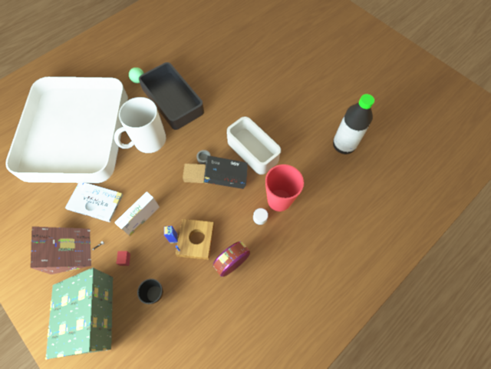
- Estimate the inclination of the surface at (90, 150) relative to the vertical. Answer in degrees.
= 90
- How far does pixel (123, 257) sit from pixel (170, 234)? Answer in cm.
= 13
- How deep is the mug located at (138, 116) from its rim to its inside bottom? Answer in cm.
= 12
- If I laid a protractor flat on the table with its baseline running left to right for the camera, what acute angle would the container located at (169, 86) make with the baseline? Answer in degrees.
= 53
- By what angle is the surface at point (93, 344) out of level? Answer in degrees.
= 90
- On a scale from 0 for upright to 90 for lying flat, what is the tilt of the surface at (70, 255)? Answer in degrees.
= 47
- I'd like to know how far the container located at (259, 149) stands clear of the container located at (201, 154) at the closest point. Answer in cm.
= 6
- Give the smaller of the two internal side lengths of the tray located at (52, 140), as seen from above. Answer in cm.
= 25
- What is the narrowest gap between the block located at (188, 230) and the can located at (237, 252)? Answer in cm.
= 2
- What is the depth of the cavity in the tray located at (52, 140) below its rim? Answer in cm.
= 4
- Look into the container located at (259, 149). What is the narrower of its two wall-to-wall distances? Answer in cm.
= 6
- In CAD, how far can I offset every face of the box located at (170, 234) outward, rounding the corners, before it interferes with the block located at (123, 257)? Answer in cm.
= 10
